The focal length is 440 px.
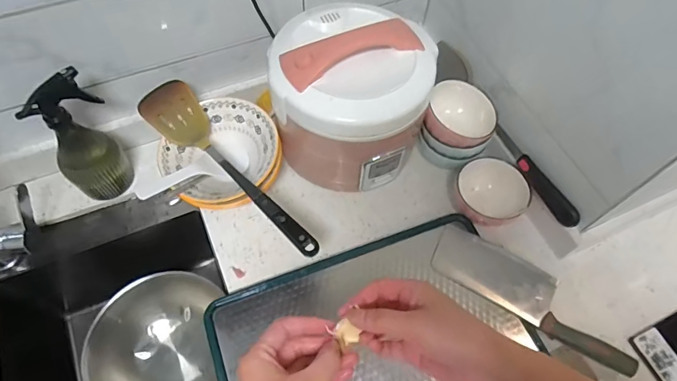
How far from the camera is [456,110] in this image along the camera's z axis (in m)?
0.715

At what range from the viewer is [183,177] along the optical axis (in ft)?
2.086

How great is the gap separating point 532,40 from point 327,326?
0.486 metres

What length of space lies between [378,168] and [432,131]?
0.388 feet

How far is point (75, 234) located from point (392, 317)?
0.583m

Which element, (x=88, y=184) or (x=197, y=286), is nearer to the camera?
(x=88, y=184)

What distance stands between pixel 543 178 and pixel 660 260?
0.243 metres

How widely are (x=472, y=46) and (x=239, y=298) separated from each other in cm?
54.0

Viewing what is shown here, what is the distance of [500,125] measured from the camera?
719 millimetres

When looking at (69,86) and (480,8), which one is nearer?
(69,86)

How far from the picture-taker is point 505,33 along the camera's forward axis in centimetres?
64.9

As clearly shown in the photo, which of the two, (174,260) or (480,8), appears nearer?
(480,8)

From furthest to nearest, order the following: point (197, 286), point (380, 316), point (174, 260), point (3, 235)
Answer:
1. point (174, 260)
2. point (197, 286)
3. point (3, 235)
4. point (380, 316)

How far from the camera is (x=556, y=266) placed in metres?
0.685

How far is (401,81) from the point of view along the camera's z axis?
0.547 m

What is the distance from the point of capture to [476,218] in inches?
26.71

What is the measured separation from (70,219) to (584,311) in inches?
31.88

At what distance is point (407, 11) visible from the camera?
0.835m

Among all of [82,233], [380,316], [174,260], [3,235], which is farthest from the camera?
[174,260]

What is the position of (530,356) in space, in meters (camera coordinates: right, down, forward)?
(0.145, 0.126, 0.330)

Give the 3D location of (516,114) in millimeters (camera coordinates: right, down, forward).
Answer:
(278, -119, 685)

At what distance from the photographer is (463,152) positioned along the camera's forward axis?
27.35 inches

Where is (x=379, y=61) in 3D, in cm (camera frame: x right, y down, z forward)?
(5.4, -17.0, 57.4)
